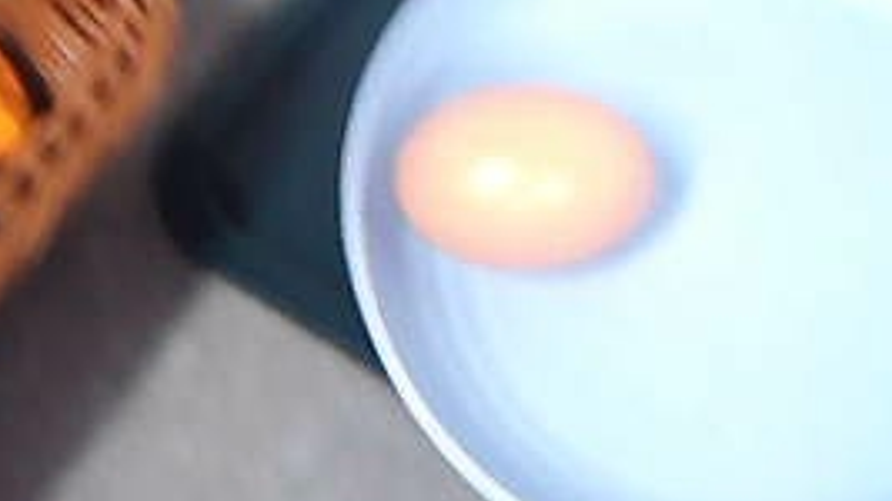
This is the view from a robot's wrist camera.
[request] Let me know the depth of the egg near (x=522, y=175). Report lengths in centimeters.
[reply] 33.9 centimeters.
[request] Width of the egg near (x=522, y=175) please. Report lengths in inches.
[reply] 2.4 inches.
